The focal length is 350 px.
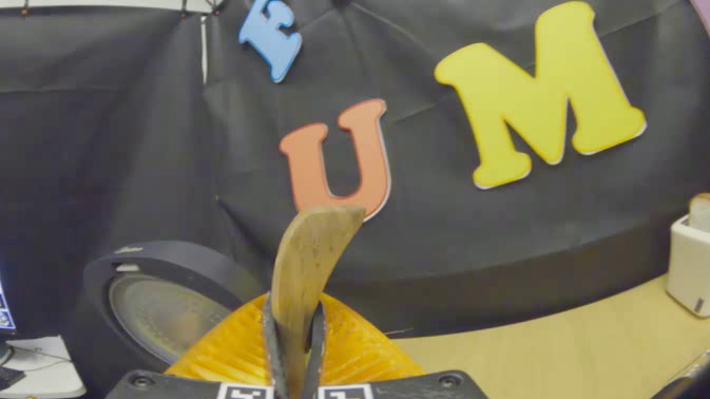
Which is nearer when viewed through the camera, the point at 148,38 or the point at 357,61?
the point at 357,61

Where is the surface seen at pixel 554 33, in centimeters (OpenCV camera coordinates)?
(41.8, -34.8, 53.6)

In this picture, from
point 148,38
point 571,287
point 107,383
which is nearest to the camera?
point 571,287

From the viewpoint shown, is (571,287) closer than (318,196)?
Yes

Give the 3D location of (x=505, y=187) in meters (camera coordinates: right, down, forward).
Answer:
(0.309, -0.021, 0.664)

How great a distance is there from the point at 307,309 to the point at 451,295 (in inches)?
27.93

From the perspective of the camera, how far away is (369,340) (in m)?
0.110

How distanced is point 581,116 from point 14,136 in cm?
156.7

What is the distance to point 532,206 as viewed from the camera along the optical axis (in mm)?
635

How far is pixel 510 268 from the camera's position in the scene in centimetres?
67.2

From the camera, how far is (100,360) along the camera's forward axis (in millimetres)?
789

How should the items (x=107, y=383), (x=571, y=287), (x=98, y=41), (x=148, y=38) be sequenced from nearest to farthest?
(x=571, y=287) < (x=107, y=383) < (x=98, y=41) < (x=148, y=38)

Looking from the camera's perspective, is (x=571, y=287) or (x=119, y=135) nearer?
(x=571, y=287)

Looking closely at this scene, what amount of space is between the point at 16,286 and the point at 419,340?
47.64 inches

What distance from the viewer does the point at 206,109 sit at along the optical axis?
47.61 inches

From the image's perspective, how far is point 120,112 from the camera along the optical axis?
96.7 cm

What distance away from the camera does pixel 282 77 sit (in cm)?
101.1

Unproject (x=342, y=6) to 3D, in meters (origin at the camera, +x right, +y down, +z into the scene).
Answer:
(-0.013, -0.612, 0.848)

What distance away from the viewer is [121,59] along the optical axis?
0.986m

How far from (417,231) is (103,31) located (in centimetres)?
137.9

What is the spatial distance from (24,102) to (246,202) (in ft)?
2.982

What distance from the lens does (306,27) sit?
0.934 meters

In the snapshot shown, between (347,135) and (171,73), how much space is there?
0.808 meters
